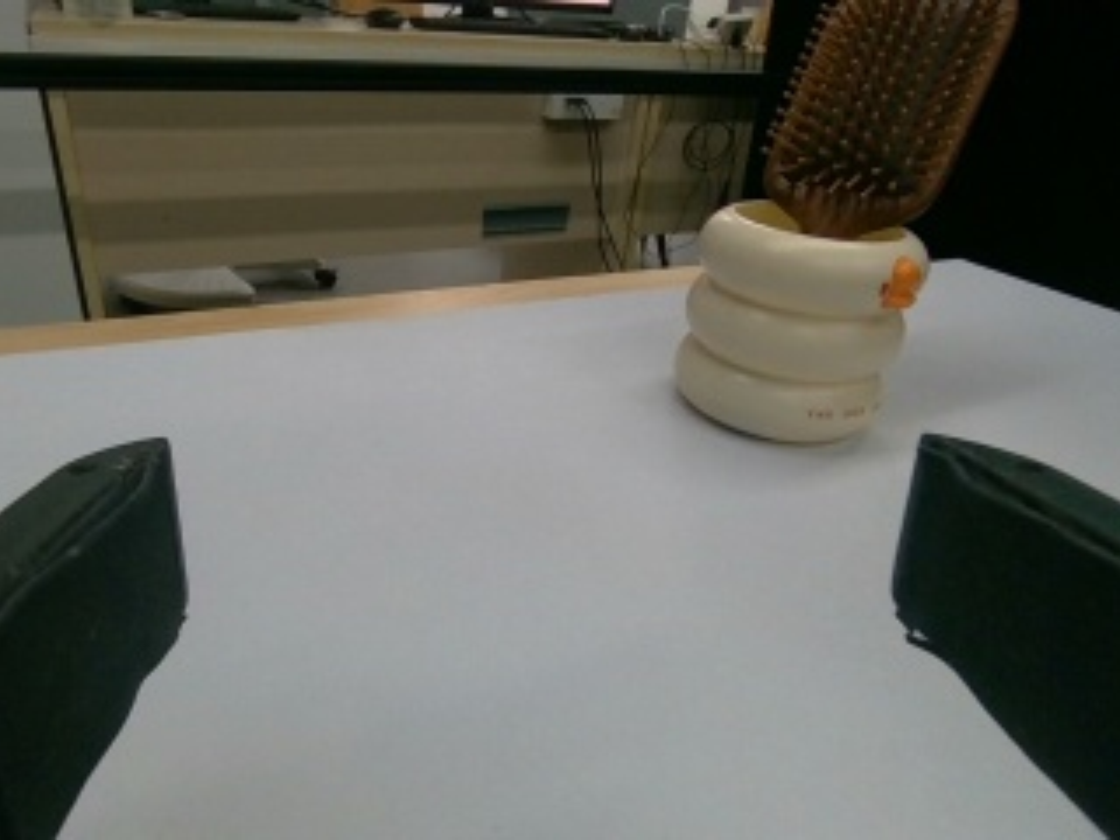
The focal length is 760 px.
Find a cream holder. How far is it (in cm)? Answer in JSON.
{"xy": [796, 299], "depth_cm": 33.0}
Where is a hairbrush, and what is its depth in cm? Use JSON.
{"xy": [901, 57], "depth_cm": 34.1}
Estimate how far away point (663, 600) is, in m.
0.265
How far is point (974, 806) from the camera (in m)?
0.201
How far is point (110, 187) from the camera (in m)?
1.310
